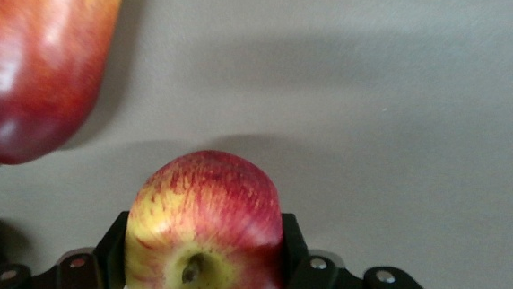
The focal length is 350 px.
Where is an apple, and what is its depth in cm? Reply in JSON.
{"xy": [203, 241], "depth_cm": 12.8}
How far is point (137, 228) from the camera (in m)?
0.131
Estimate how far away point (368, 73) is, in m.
0.205
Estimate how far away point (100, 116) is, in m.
0.204
